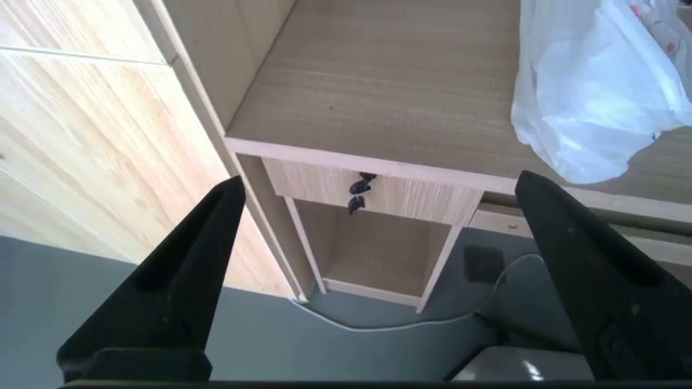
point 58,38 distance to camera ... 0.33 m
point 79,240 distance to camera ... 0.96 m
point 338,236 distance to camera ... 1.02 m
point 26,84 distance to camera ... 0.40 m
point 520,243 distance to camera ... 1.13 m
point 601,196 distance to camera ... 0.38 m
